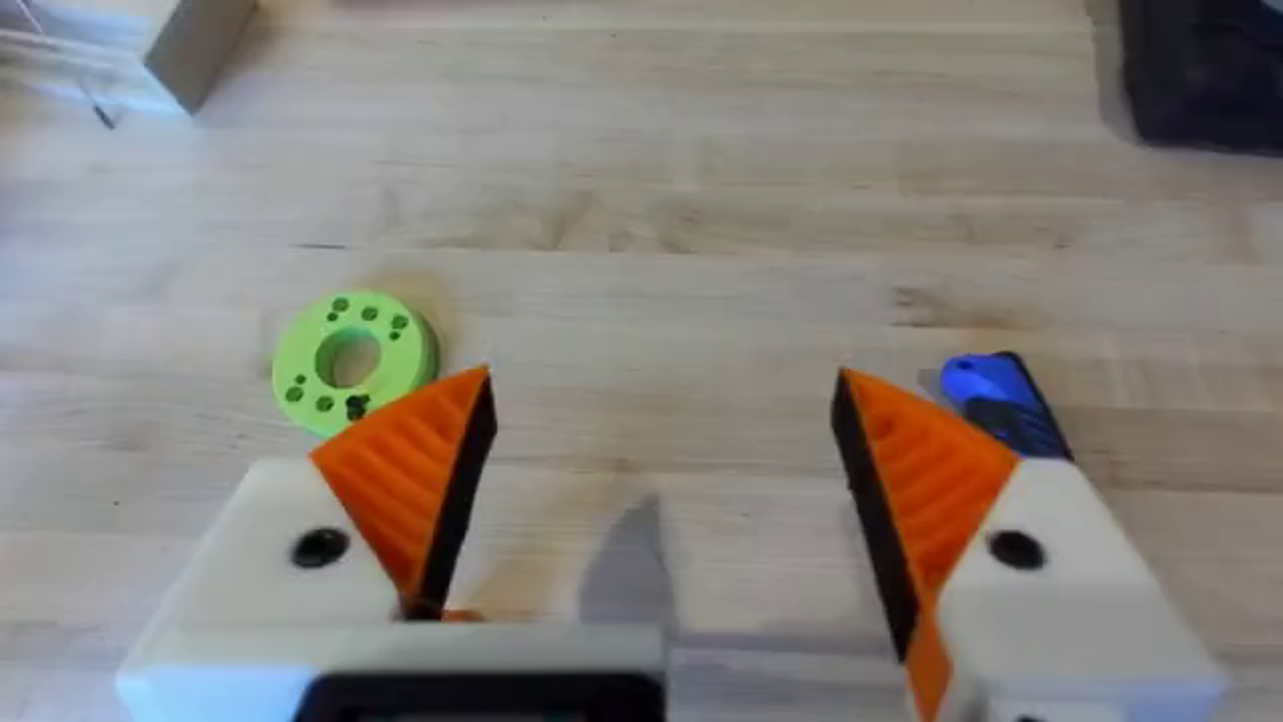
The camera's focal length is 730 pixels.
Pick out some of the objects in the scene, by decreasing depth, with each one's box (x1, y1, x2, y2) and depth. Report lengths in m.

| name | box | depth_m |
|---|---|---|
| green round disc | [273, 291, 439, 437] | 0.413 |
| blue and black tool | [940, 351, 1073, 461] | 0.384 |

